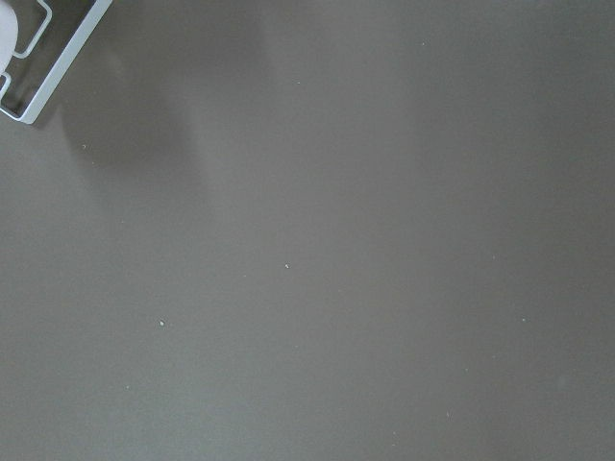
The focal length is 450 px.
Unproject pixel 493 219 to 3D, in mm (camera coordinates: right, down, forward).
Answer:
(143, -11, 346)

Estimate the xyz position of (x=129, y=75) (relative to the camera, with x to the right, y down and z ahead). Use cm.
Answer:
(-14.0, -12.4, 35.1)

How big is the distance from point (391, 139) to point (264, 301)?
0.160 meters

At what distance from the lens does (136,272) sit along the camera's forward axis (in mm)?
356

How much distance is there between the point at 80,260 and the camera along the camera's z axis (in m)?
0.357

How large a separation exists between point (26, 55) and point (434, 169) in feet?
1.076

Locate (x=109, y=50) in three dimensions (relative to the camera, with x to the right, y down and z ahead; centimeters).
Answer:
(-15.6, -14.4, 35.0)

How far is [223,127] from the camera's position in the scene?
0.350 metres

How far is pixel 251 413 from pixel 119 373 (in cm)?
11.1

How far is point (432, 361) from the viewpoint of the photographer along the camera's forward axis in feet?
1.152

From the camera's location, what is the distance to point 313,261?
0.351 m

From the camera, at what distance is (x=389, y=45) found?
1.127 ft

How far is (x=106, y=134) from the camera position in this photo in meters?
0.353

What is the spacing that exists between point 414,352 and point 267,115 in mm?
219

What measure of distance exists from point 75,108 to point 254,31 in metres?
0.154

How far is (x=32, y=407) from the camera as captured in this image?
36.3cm

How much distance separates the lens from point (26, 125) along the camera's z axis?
0.355 metres

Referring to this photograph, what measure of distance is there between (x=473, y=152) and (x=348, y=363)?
0.627 feet
